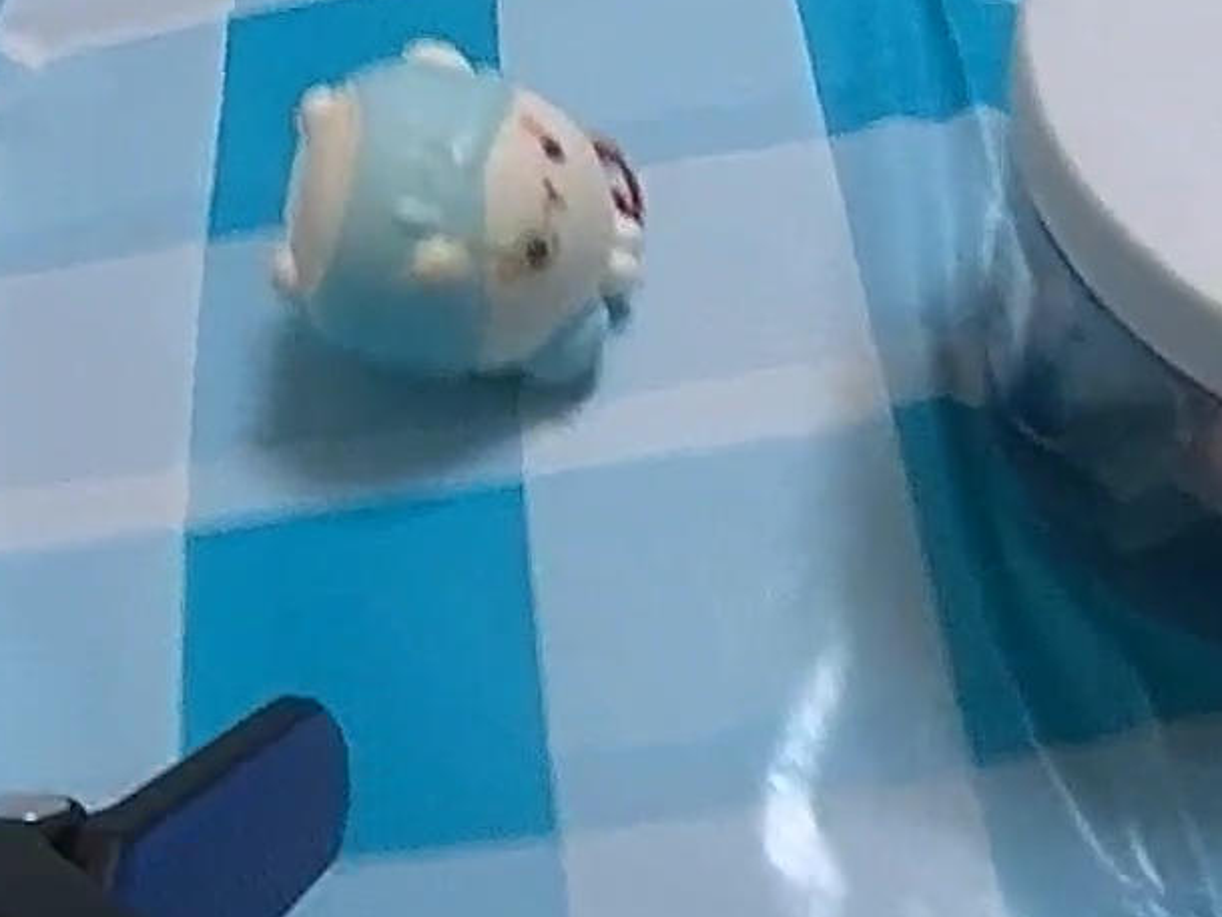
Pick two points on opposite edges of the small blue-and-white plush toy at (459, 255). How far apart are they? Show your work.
True size ~ 4.4 cm
Edges: (442, 376), (485, 72)
Size in pixels = sqrt((485 - 442)**2 + (376 - 72)**2) = 307 px
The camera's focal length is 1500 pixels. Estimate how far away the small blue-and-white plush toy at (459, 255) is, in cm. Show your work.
Distance = focal length * true size / size in pixels = 1500 * 4.4 / 307 = 21.5 cm
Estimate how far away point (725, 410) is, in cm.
22.6
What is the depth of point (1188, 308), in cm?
15.3
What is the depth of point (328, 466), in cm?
22.2
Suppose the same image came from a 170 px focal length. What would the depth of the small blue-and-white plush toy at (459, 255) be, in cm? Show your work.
Distance = focal length * true size / size in pixels = 170 * 4.4 / 307 = 2.4 cm
